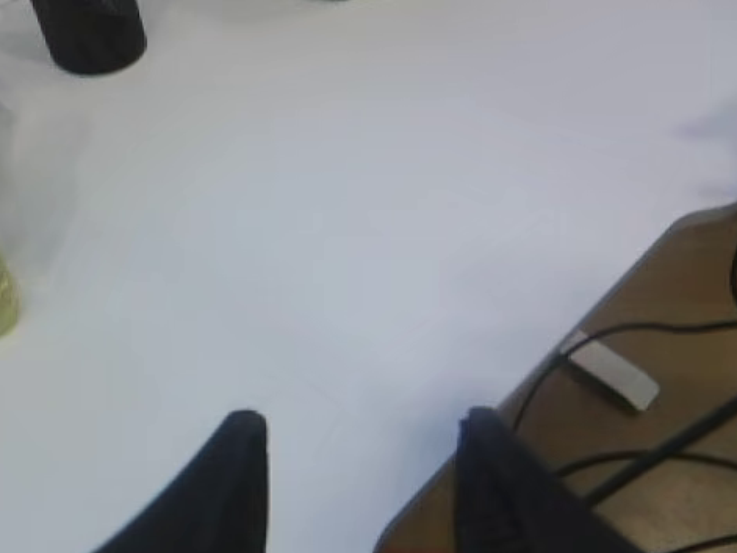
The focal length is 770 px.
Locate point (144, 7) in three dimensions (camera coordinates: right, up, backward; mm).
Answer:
(-202, 243, -689)

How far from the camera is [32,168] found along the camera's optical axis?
0.564 meters

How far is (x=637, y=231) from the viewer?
0.542m

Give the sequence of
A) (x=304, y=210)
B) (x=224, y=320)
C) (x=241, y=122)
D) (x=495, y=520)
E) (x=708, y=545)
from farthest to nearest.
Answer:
(x=708, y=545) > (x=241, y=122) > (x=304, y=210) > (x=224, y=320) > (x=495, y=520)

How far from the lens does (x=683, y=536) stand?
3.770 feet

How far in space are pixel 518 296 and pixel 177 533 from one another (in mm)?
439

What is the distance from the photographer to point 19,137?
0.584 meters

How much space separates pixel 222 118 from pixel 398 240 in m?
0.183

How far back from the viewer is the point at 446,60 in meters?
0.653

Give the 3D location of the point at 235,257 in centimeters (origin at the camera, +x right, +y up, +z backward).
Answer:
(-9.0, 1.3, -51.8)

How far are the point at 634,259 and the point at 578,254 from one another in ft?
0.123

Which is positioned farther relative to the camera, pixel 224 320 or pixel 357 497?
pixel 224 320

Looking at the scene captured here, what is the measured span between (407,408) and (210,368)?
0.121 meters

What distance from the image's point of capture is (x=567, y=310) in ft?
1.639

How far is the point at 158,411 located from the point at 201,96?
0.924 ft

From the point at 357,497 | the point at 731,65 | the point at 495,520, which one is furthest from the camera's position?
the point at 731,65

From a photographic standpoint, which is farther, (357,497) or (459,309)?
(459,309)

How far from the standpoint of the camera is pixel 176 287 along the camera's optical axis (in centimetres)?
50.2

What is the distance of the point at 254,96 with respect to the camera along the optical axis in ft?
2.032

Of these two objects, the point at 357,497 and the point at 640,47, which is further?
the point at 640,47

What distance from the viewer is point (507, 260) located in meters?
0.523

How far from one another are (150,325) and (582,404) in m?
0.931

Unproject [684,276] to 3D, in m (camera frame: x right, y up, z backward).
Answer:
(0.580, 0.001, -1.441)
